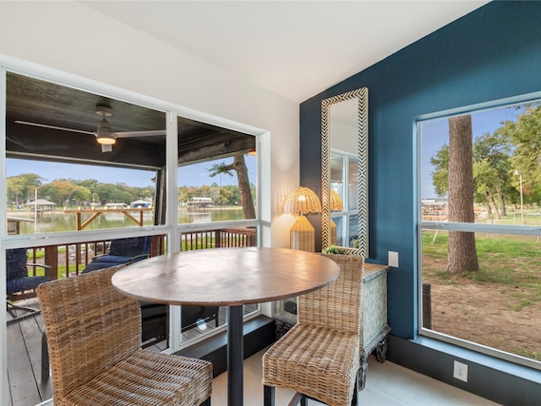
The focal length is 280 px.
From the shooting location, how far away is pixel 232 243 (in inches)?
109

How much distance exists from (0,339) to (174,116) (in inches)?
65.5

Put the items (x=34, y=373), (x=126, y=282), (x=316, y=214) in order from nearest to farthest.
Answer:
(x=126, y=282), (x=34, y=373), (x=316, y=214)

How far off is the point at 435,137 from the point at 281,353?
7.03 feet

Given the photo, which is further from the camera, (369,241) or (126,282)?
(369,241)

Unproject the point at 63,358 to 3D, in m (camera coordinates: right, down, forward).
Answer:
(-0.91, 0.68, 1.25)

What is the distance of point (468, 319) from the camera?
7.16 feet

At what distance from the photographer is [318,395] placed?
139 cm

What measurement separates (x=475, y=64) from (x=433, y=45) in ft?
1.29

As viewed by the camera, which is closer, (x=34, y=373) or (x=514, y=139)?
(x=34, y=373)

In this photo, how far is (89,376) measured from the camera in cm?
134

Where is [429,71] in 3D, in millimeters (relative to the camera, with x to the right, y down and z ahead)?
(1339, -1105, 2261)

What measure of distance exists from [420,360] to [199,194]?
2315 mm

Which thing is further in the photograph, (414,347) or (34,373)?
(414,347)

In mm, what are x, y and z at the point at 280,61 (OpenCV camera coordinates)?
(93, -1208, 2346)

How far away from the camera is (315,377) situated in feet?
4.57

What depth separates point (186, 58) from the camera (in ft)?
7.01

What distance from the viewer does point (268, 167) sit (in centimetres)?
285

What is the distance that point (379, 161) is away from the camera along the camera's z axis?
2.55 m

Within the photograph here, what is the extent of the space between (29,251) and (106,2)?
1.48 metres

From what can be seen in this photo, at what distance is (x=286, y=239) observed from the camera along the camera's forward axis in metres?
3.05

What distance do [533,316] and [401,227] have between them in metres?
1.07

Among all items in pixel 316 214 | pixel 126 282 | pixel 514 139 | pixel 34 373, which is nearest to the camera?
pixel 126 282
